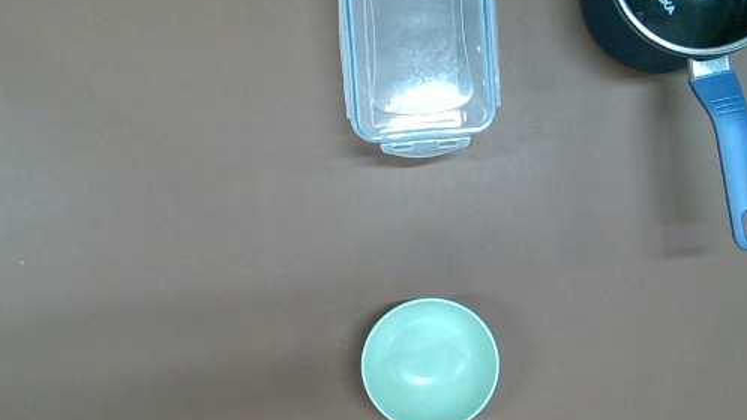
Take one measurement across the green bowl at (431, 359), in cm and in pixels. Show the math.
Actual size ~ 14.0 cm
Edge pixels: (362, 366), (498, 366)
Apparent size = 498 - 362 = 136 px
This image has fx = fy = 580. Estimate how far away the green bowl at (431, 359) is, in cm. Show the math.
Distance = focal length * actual size / apparent size = 580 * 14.0 / 136 = 59.7 cm
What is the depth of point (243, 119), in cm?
59.8
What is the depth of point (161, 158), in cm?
60.3
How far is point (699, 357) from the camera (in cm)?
61.0
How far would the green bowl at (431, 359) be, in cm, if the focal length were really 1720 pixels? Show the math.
Distance = focal length * actual size / apparent size = 1720 * 14.0 / 136 = 177.1 cm
